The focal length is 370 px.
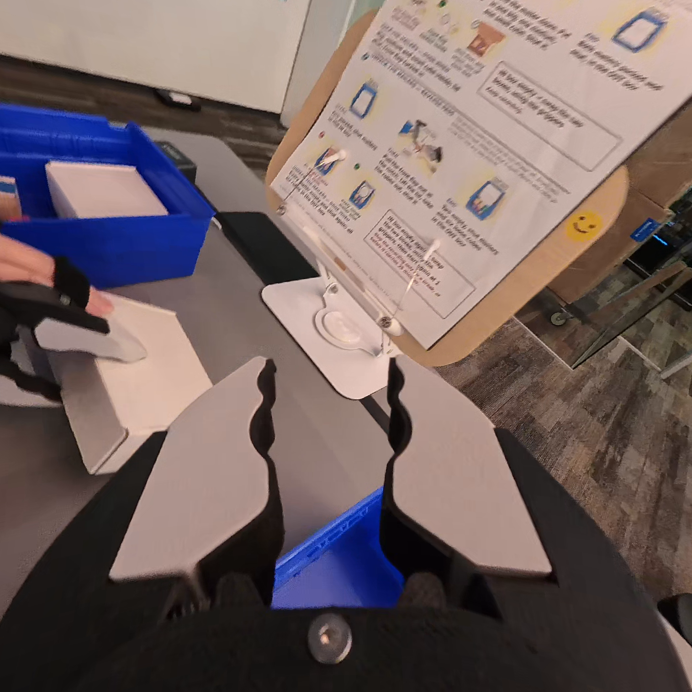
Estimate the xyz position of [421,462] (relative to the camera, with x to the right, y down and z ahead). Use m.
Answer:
(0.017, 0.027, 0.082)

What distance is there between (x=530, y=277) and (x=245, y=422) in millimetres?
321

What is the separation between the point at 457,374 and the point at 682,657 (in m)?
1.541

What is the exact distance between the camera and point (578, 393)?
236.2cm

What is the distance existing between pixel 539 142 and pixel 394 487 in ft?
1.191

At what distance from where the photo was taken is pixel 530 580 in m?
0.059

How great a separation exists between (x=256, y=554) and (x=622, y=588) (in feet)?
0.207

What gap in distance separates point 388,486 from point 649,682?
46 mm

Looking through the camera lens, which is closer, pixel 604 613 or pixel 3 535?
pixel 604 613

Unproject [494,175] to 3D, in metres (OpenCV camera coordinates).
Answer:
(0.133, -0.150, 0.354)

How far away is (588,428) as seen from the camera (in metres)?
2.131

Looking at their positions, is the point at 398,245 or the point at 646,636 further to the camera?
the point at 398,245

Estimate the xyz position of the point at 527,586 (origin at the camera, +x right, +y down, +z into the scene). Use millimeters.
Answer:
(30, 40, 58)

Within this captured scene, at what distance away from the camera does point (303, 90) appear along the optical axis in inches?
128.55

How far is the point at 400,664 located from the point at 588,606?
0.107ft

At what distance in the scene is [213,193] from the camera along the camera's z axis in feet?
2.255

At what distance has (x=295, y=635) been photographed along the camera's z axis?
0.046m

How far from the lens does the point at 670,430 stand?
256.3 centimetres

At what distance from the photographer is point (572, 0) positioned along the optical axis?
33.8 centimetres

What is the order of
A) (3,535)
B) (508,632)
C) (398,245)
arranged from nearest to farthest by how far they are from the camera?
(508,632), (3,535), (398,245)

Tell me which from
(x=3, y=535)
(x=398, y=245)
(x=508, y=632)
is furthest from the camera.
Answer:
(x=398, y=245)

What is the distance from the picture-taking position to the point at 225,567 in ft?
0.203
